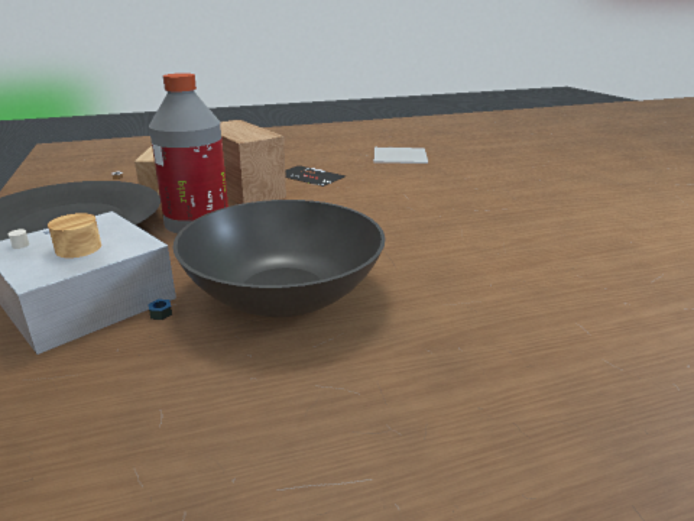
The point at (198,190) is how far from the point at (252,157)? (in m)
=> 0.092 metres.
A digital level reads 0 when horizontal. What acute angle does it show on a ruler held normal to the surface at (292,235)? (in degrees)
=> 40°.
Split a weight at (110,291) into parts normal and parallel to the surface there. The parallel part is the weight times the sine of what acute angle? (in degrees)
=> 90°.
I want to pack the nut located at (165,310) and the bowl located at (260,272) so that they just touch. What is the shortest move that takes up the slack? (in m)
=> 0.027 metres.
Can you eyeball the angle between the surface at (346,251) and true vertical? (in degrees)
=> 41°.
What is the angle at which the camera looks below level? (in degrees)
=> 27°.
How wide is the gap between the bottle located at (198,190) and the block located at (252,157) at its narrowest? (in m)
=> 0.026 metres.
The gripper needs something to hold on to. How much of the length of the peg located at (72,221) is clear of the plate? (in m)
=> 0.022 metres.
